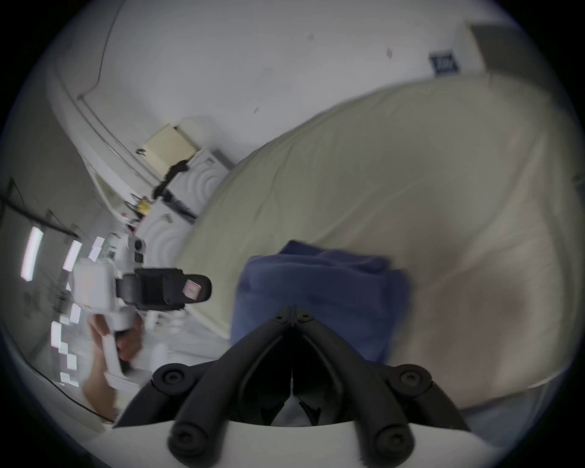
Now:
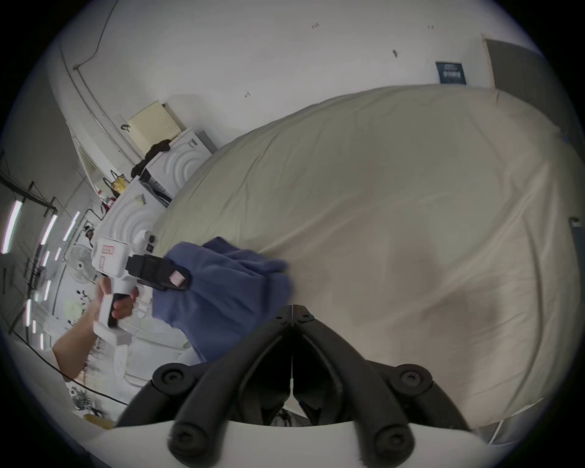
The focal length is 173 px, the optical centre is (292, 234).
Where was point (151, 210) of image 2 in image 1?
[177, 229]
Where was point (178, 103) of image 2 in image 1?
[189, 125]
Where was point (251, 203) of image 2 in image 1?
[283, 208]
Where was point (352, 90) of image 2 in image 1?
[356, 91]
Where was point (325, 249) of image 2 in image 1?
[362, 237]
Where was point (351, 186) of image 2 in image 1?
[375, 180]
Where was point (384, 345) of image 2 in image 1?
[428, 311]
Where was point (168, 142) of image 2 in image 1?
[185, 162]
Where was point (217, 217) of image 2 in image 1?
[250, 226]
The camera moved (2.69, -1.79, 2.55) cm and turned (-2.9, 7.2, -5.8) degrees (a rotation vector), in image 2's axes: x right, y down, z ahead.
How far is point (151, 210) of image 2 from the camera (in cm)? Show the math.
Same point in image 1: (177, 229)
Lens distortion: too large to triangulate
Estimated depth ≈ 94.7 cm
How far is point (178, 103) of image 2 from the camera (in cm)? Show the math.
Same point in image 1: (189, 125)
Lens distortion: too large to triangulate
Estimated depth ≈ 106.0 cm
